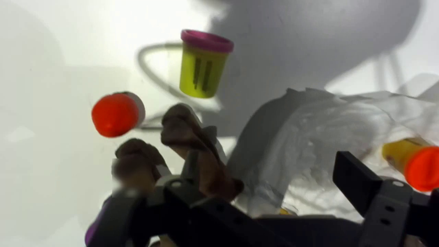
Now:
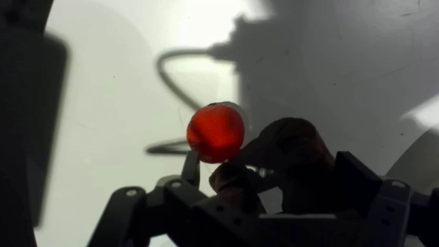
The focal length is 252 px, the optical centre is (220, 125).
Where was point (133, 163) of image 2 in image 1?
[53, 142]
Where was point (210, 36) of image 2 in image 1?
[111, 41]
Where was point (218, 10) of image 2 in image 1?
[116, 22]
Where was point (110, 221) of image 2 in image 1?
on the gripper
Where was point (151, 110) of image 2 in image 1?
[66, 97]
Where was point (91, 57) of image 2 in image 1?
[10, 53]
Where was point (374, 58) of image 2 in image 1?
[229, 62]
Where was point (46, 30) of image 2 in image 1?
out of view
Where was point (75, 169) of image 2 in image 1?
out of view
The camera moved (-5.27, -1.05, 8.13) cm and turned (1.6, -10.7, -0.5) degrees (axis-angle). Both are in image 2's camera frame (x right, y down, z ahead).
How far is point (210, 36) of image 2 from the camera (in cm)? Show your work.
Same point in image 1: (111, 41)
Lens distortion: small
Corrected for the turn = (111, 41) rotated by (-1.6, 10.7, 0.5) degrees = (165, 53)
Parallax in x = 165 - 210 = -45 px
Pixels from centre = 165 - 220 = -55 px
Depth = (focal length × move right - pixels from centre × move ahead) / parallax = (252 × (-5.27) - (-55) × 8.13) / (-45) = (-1328.04 - (-447.15)) / (-45) = -880.89 / (-45) = 19.6 cm
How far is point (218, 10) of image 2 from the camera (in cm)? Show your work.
Same point in image 1: (116, 22)
Lens distortion: small
Corrected for the turn = (116, 22) rotated by (-1.6, 10.7, 0.5) degrees = (169, 35)
Parallax in x = 169 - 218 = -49 px
Pixels from centre = 169 - 220 = -51 px
Depth = (focal length × move right - pixels from centre × move ahead) / parallax = (252 × (-5.27) - (-51) × 8.13) / (-49) = (-1328.04 - (-414.63)) / (-49) = -913.41 / (-49) = 18.6 cm
